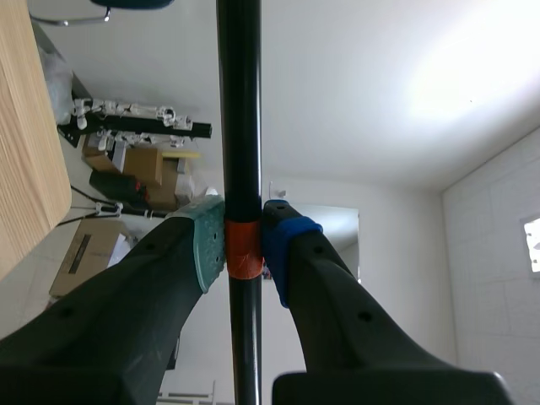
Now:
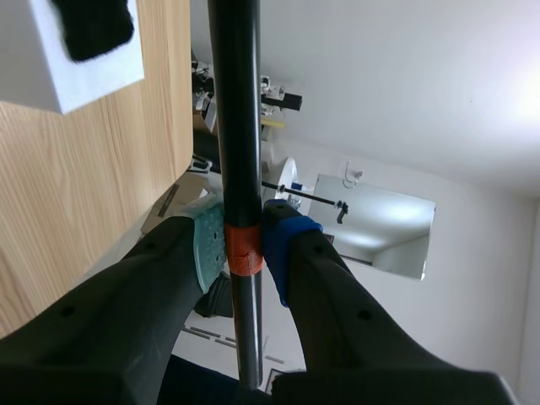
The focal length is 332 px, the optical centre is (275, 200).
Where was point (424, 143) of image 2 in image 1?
[337, 155]
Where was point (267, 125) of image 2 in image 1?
[181, 157]
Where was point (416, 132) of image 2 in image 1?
[327, 145]
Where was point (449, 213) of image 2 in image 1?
[371, 217]
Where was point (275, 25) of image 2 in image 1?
[170, 55]
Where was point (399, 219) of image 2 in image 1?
[328, 231]
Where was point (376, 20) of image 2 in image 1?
[269, 43]
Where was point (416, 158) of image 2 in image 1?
[332, 170]
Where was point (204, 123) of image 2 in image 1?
[112, 164]
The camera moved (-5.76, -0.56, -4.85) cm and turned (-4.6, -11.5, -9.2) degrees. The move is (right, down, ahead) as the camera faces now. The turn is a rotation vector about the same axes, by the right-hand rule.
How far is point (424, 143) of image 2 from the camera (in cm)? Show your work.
Same point in image 1: (337, 155)
Lens distortion: small
Corrected for the turn = (337, 155) rotated by (4.6, 11.5, 9.2) degrees = (420, 141)
Parallax in x = 420 - 424 = -4 px, too small to triangulate
Depth by eye: about 214.3 cm
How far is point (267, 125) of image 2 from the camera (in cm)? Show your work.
Same point in image 1: (181, 157)
Lens distortion: small
Corrected for the turn = (181, 157) rotated by (4.6, 11.5, 9.2) degrees = (259, 122)
Parallax in x = 259 - 267 = -8 px, too small to triangulate
Depth by eye: about 255.5 cm
